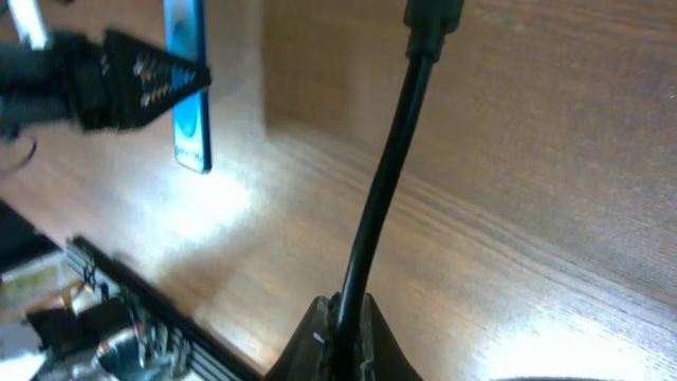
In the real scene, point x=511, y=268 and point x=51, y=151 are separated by 0.779 meters, point to point.
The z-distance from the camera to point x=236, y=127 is 0.400 meters.
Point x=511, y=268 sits 0.286 meters from the camera.
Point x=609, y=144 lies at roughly 0.237 meters from the camera.
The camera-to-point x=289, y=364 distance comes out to 0.061 meters.
